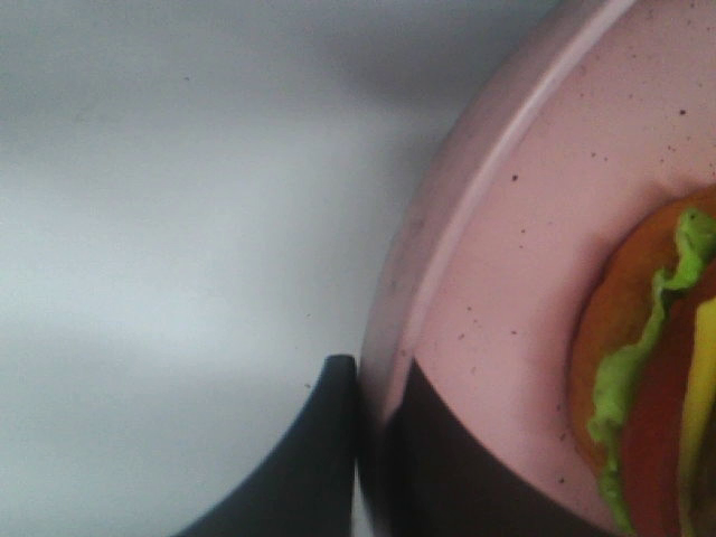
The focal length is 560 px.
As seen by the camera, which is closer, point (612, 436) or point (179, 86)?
point (612, 436)

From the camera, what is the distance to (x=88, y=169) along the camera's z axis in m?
0.183

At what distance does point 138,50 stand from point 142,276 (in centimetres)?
7.6

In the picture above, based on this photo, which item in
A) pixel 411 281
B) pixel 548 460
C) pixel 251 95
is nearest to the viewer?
pixel 411 281

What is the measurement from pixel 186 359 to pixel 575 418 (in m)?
0.137

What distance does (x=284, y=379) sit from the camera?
0.738 feet

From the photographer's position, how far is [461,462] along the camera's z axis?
0.076 metres

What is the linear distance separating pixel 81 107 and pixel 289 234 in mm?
82

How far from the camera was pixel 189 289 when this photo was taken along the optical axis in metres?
0.203

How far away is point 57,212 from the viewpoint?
0.180 m

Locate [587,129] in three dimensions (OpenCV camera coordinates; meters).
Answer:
(0.044, -0.023, 0.109)

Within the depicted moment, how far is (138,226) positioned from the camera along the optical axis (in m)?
0.192

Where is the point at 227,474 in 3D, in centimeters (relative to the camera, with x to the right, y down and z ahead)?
(-5.1, 8.8, 21.9)

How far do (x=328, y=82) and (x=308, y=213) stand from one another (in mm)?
52

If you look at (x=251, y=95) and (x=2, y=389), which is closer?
(x=2, y=389)

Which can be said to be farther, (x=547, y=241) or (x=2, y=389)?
(x=2, y=389)

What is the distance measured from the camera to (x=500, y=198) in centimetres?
10.8

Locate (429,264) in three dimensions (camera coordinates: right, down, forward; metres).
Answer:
(0.010, 0.002, 0.077)

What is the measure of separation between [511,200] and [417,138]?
0.138 meters

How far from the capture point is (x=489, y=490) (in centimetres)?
6.9

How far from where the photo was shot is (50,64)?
17.6 centimetres

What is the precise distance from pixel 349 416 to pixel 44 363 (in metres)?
0.136

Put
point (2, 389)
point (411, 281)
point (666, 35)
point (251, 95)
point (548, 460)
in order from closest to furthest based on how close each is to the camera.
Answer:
point (411, 281), point (666, 35), point (548, 460), point (2, 389), point (251, 95)
